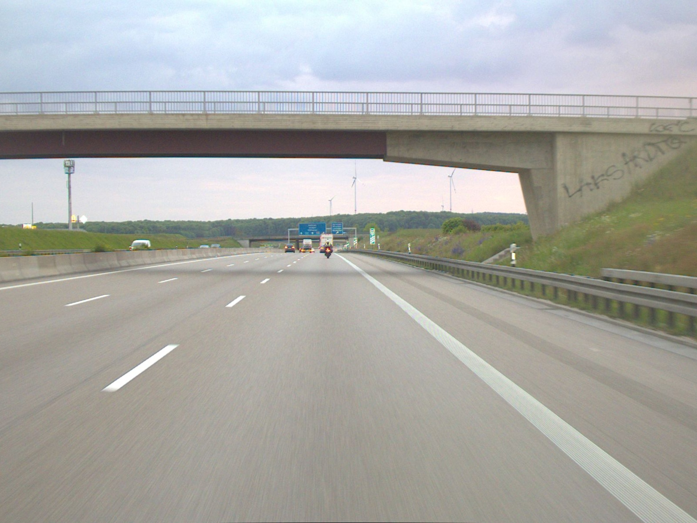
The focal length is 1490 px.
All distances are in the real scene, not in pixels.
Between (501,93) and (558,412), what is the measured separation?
5414cm

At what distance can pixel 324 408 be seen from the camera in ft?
44.0

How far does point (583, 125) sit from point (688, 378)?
166 ft

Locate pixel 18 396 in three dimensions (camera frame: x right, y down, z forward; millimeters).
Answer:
(-3127, 1271, 14135)

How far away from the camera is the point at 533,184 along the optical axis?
71555 mm

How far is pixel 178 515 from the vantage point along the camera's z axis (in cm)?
807

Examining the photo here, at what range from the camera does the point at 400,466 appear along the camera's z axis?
9.92 meters

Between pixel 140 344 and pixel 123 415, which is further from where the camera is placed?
pixel 140 344

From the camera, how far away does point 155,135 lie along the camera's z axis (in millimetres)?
67610

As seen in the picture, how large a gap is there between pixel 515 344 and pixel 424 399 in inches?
304

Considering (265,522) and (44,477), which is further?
(44,477)

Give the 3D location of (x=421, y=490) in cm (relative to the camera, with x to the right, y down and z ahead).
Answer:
(44, 137, 901)

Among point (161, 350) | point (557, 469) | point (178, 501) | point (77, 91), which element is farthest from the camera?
point (77, 91)

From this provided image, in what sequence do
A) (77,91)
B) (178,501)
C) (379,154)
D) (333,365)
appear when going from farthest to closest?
(379,154)
(77,91)
(333,365)
(178,501)

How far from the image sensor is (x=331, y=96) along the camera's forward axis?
66.4 m

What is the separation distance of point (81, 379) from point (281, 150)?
172 feet

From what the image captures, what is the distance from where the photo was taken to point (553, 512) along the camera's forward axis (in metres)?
8.37

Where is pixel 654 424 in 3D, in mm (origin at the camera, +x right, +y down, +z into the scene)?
(2528, 1338, 12338)

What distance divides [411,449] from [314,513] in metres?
2.62

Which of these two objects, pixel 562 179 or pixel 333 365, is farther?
pixel 562 179

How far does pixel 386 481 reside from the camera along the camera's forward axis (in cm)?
926

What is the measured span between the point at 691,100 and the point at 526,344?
47473 millimetres

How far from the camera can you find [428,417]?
1270 cm
